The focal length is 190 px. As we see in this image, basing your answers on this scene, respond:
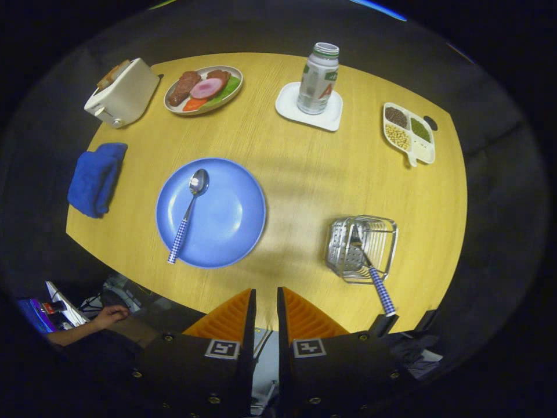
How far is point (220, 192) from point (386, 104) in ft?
1.512

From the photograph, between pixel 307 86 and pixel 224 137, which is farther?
pixel 224 137

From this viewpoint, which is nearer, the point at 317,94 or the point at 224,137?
the point at 317,94

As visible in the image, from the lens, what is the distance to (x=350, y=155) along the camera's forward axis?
343 millimetres

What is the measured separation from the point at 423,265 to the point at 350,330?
0.753 feet

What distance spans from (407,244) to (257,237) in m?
0.301

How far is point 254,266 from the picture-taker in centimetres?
31.4

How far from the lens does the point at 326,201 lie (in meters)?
0.330

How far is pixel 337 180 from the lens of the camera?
336mm

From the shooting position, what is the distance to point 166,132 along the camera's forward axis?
1.137 feet

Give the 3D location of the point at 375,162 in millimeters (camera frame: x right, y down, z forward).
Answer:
(197, -109, 342)

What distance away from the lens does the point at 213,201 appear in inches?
12.66

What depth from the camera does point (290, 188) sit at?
33.2 centimetres

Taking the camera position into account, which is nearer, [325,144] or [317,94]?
[317,94]

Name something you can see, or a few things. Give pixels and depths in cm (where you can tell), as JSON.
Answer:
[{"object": "bottle", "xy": [318, 78], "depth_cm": 22.9}, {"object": "blue plate", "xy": [210, 212], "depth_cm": 31.9}, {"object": "wire cutlery holder", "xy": [362, 249]}, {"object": "folded blue cloth", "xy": [96, 179]}, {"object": "white coaster", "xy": [327, 121], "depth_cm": 34.6}, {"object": "divided white tray", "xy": [408, 133], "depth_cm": 33.9}]

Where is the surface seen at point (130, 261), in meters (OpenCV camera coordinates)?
(-0.323, 0.128, 0.308)

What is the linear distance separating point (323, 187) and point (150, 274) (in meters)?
0.398

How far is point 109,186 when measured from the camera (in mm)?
301
